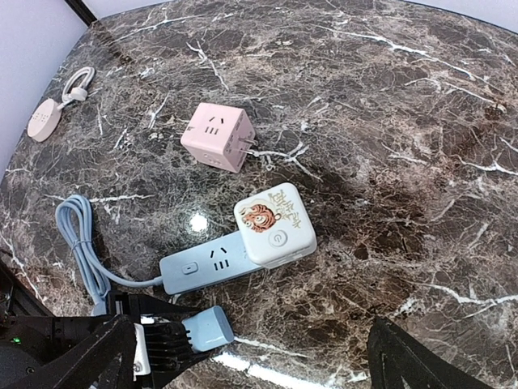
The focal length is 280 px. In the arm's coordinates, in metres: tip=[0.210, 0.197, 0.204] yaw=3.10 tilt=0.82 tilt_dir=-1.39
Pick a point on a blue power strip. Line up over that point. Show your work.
Blue power strip: at (220, 259)
Where the gripper would land: (297, 307)
Gap right in the picture ≈ -0.075 m
Gap up in the picture ≈ 0.051 m
Picture right, in the arm's axes = (cos(yaw), sin(yaw)) = (cos(3.10), sin(3.10)) = (-0.999, 0.042)
Picture up, in the arm's axes = (-sin(yaw), cos(yaw)) = (-0.042, -0.999)
Move = gap right × picture right + gap up × picture up = -0.075 × (-0.999, 0.042) + 0.051 × (-0.042, -0.999) = (0.073, -0.054) m
New position = tip + move = (0.210, 0.197) + (0.073, -0.054) = (0.283, 0.143) m
Distance to move = √(0.073² + (-0.054)²) = 0.091 m
Lined up to begin with (within 0.02 m)? 0.091 ≥ 0.02, so no
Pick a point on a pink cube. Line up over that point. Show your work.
Pink cube: at (218, 134)
Where the gripper would land: (297, 307)
Gap right in the picture ≈ -0.070 m
Gap up in the picture ≈ 0.180 m
Picture right, in the arm's axes = (cos(yaw), sin(yaw)) = (cos(3.10), sin(3.10)) = (-0.999, 0.042)
Picture up, in the arm's axes = (-sin(yaw), cos(yaw)) = (-0.042, -0.999)
Move = gap right × picture right + gap up × picture up = -0.070 × (-0.999, 0.042) + 0.180 × (-0.042, -0.999) = (0.062, -0.183) m
New position = tip + move = (0.210, 0.197) + (0.062, -0.183) = (0.272, 0.014) m
Distance to move = √(0.062² + (-0.183)²) = 0.193 m
Lined up to begin with (within 0.02 m)? 0.193 ≥ 0.02, so no
